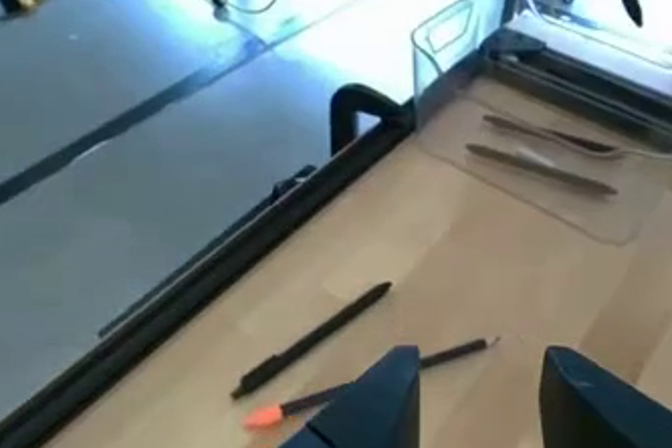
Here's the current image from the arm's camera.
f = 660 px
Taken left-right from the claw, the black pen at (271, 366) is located twelve centimetres left.
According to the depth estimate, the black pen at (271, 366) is forty-five centimetres from the camera.
